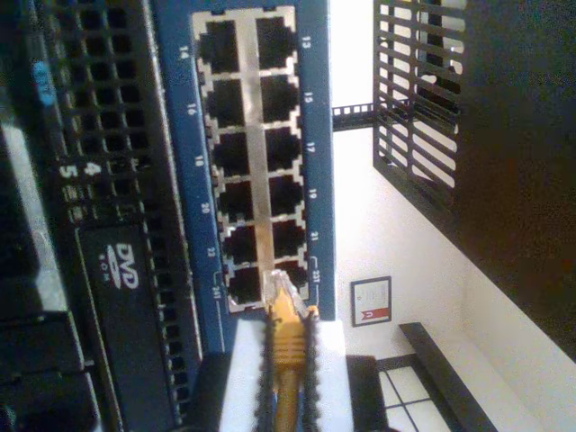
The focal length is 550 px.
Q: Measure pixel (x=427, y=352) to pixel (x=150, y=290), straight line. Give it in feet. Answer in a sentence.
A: From pixel (x=427, y=352) to pixel (x=150, y=290) it is 13.4 ft.
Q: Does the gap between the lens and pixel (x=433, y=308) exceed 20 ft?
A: nope
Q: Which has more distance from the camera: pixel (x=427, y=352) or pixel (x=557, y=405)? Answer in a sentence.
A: For pixel (x=557, y=405) versus pixel (x=427, y=352), the deeper object is pixel (x=427, y=352).
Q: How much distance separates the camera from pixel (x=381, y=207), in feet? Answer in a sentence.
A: Looking through the camera, pixel (x=381, y=207) is about 12.0 ft away.
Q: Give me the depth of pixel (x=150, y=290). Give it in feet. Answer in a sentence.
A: Looking through the camera, pixel (x=150, y=290) is about 0.5 ft away.
